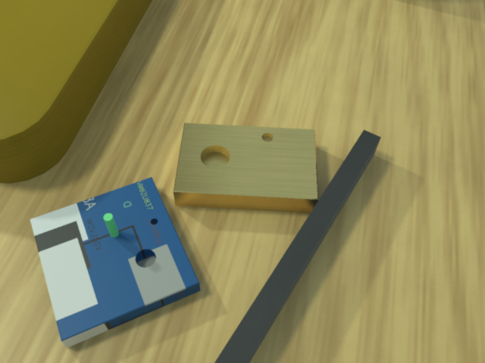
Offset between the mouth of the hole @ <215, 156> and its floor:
0.007 metres
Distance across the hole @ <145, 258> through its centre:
0.011 metres
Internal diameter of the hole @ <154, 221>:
0.004 metres
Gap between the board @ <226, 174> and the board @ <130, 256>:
0.007 metres
